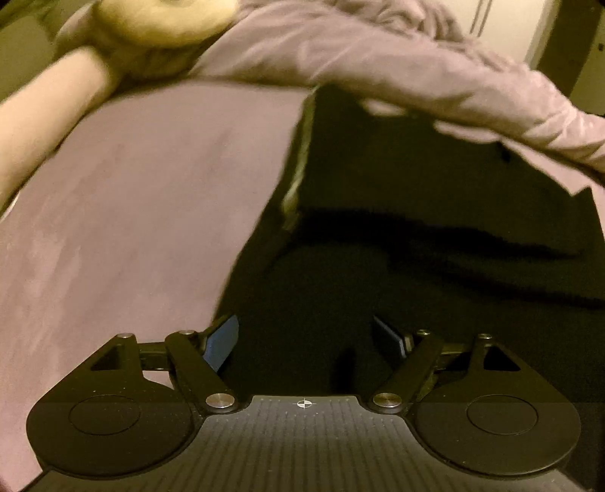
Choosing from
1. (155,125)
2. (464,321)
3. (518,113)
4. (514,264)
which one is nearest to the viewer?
(464,321)

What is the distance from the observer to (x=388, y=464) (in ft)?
0.14

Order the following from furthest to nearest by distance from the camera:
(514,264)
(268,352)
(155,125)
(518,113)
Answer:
(518,113), (155,125), (514,264), (268,352)

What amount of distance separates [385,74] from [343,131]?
0.671 ft

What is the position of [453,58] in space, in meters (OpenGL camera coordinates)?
(0.295, 0.380, -0.402)

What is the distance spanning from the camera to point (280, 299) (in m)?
0.19

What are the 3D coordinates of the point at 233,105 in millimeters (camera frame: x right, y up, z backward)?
(-105, 220, -380)

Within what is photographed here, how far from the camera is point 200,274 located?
217 millimetres

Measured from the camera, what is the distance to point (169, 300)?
20.0cm

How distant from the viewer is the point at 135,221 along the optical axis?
24.0 centimetres

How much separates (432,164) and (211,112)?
1.033ft

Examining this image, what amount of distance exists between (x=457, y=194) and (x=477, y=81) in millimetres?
300

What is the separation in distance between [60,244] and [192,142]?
20.2 cm

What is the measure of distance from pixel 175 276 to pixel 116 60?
463 millimetres

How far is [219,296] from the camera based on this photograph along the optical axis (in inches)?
8.20

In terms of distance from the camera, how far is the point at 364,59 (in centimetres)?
39.3

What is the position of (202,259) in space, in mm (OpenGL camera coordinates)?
(-84, -7, -225)

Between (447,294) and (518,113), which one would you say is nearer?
(447,294)

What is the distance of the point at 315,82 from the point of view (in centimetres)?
41.6

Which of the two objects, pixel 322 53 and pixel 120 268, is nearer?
pixel 120 268

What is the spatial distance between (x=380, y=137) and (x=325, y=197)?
0.15 metres

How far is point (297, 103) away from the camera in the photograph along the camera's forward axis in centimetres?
39.5

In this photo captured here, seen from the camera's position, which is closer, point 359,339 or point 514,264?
point 359,339
